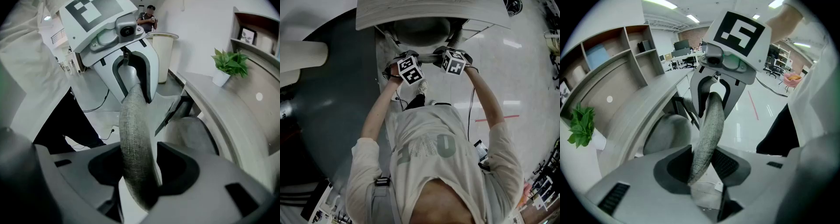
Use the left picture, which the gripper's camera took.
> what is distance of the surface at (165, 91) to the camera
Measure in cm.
101.9 centimetres
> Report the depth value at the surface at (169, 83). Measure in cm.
115.4 centimetres
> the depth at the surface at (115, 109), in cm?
107.7 centimetres
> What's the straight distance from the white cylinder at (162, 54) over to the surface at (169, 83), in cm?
51.3 centimetres
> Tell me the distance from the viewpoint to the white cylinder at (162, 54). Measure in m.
0.785 metres
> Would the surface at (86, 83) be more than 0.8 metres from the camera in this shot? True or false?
True
